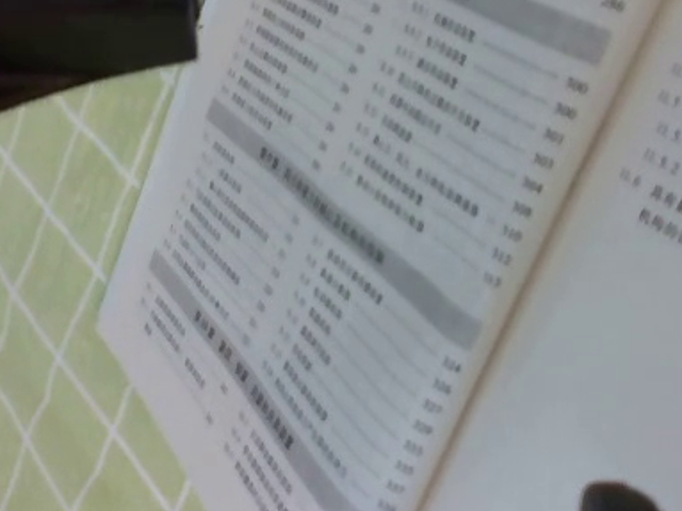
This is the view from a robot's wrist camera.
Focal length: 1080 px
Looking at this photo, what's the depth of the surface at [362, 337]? It's about 27.3 cm away.
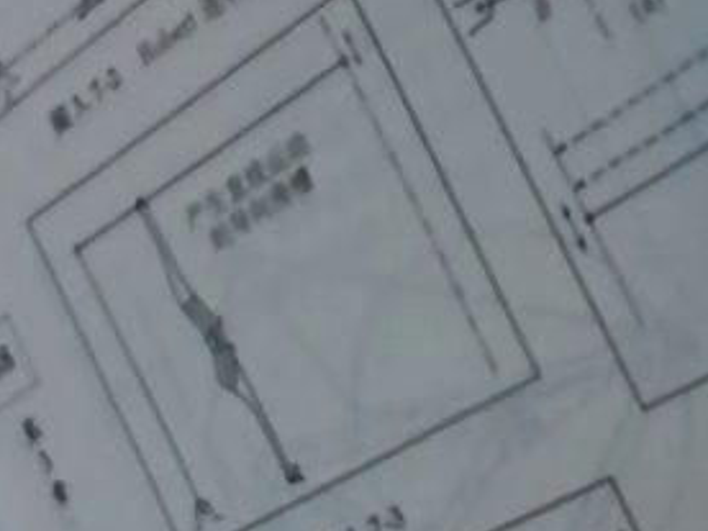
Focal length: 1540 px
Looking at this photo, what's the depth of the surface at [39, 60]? It's about 17.0 cm away.
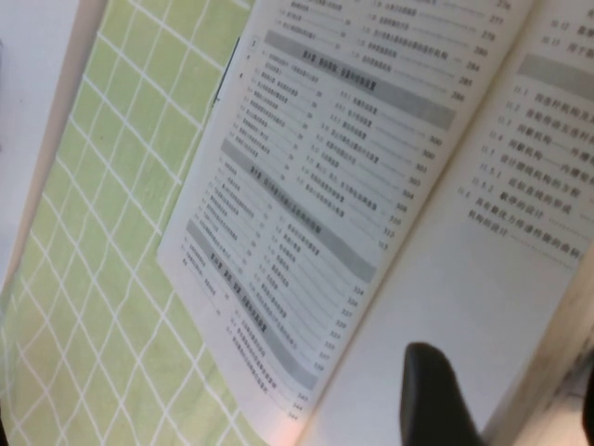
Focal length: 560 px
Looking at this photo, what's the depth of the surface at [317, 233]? It's about 26.2 cm away.
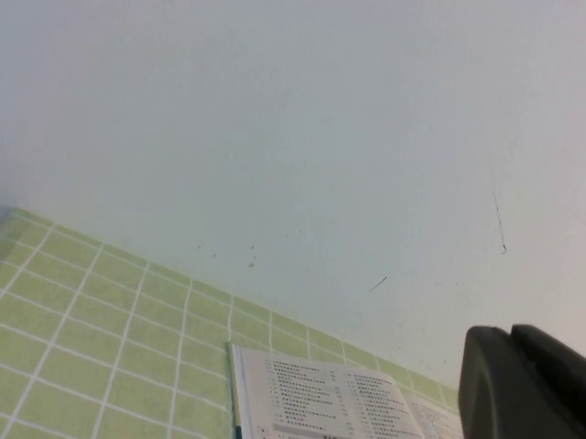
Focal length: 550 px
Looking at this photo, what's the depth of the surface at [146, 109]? It's about 54.0 cm away.
